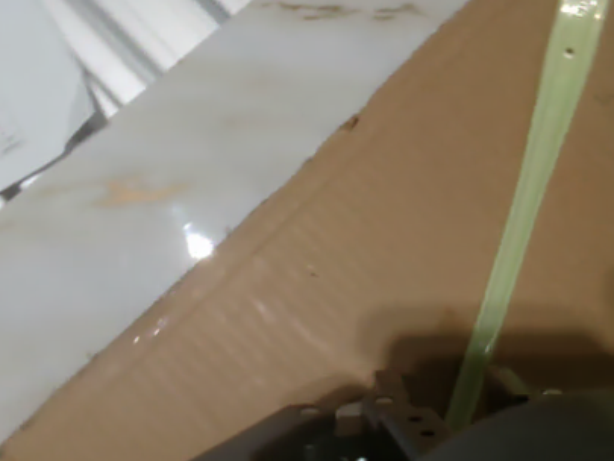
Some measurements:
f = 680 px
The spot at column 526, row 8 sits 13.6 inches from the camera.
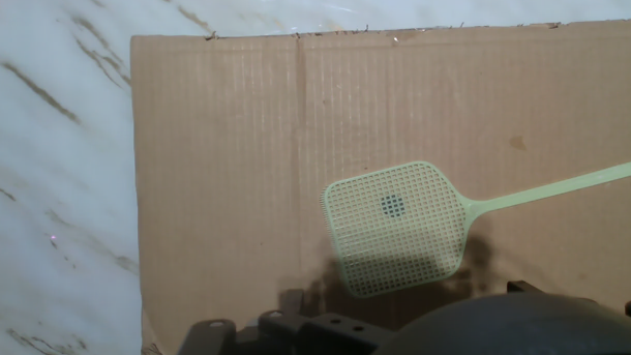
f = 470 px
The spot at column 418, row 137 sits 16.5 inches from the camera.
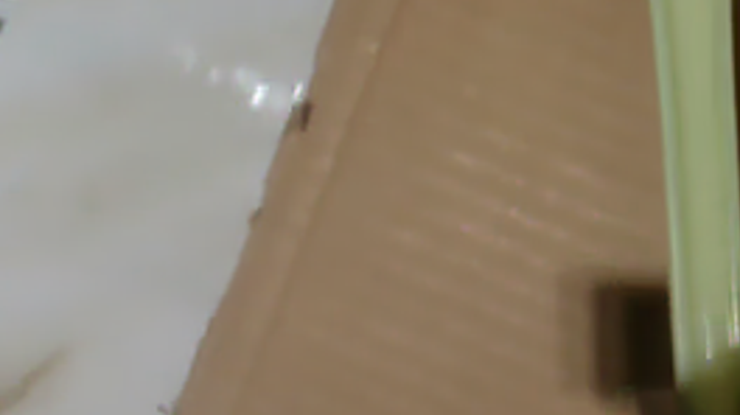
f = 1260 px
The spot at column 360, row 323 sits 12.4 inches from the camera.
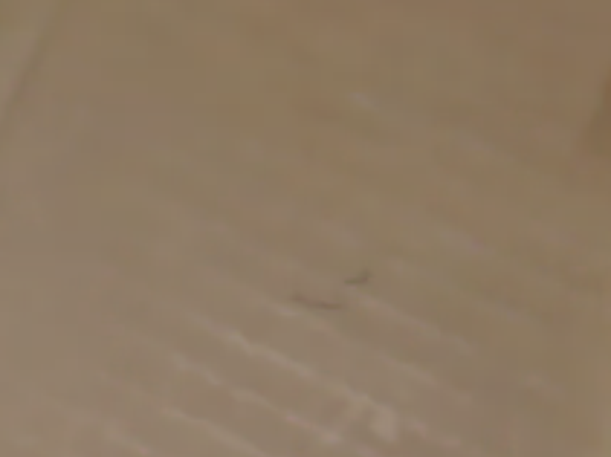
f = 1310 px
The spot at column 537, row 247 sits 8.6 inches from the camera.
